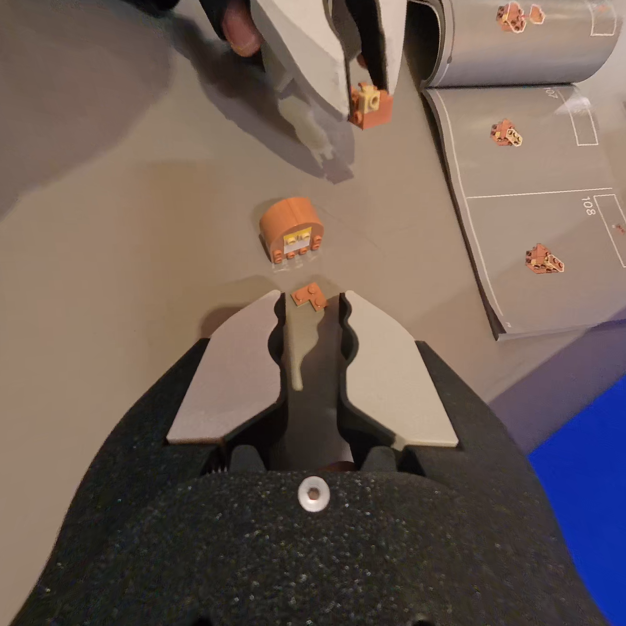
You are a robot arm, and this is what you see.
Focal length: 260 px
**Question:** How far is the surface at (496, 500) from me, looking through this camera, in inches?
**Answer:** 2.1 in

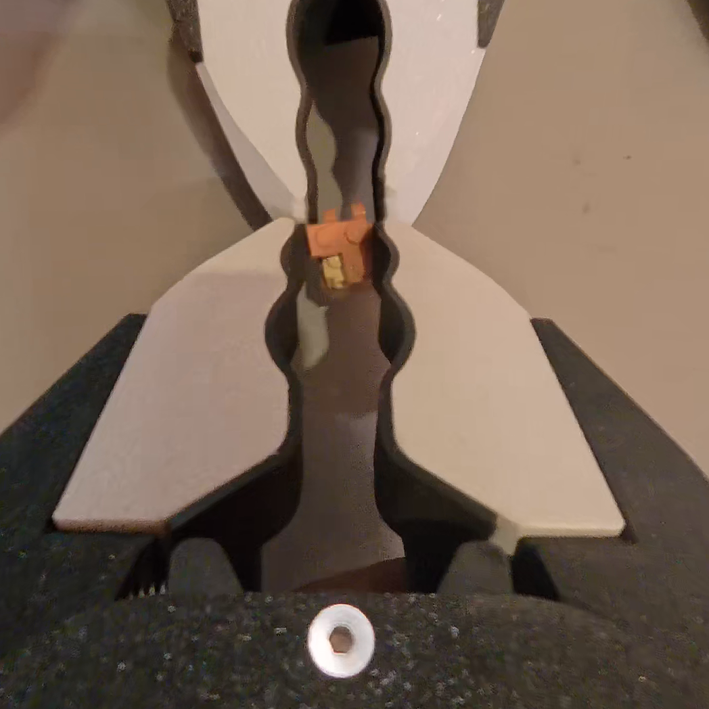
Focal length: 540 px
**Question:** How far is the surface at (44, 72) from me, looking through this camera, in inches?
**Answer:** 7.5 in

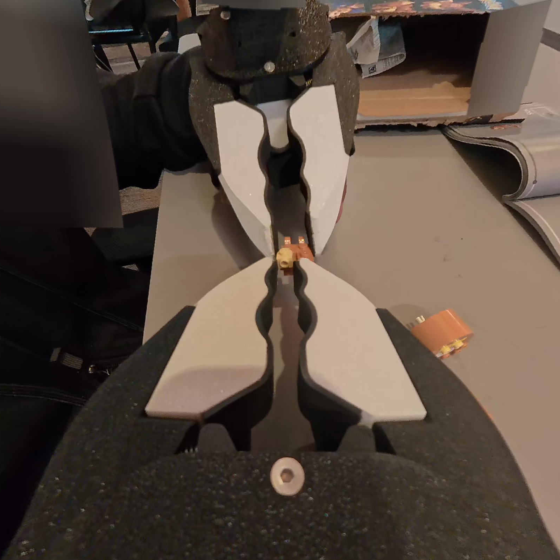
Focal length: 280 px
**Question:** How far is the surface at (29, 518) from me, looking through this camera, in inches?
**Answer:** 1.9 in

